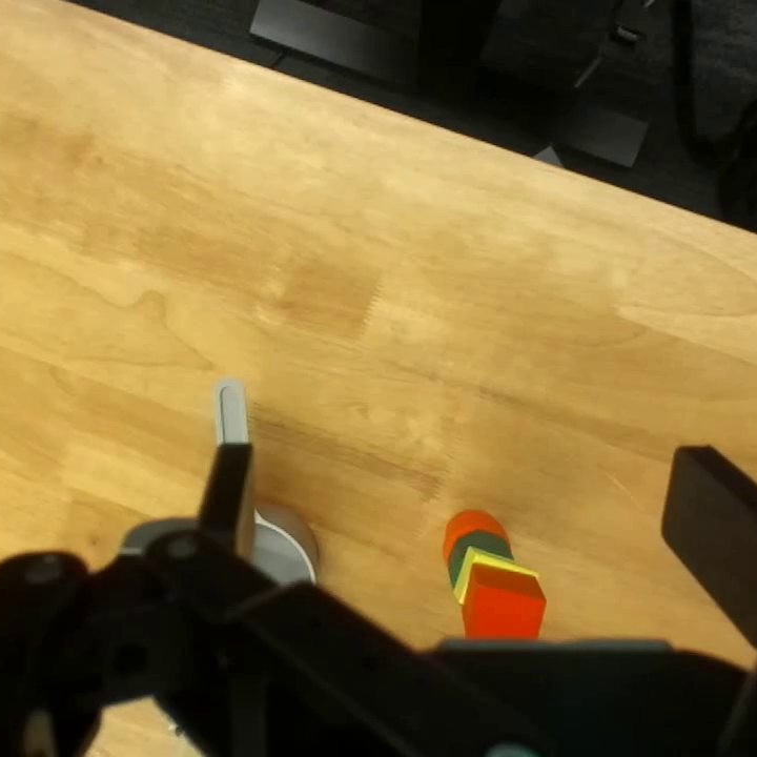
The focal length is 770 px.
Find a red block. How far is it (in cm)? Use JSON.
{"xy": [505, 597], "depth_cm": 36.4}
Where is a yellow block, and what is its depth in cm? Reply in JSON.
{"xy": [476, 558], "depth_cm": 39.8}
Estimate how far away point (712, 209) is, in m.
1.203
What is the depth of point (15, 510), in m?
0.543
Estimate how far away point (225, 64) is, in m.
0.482
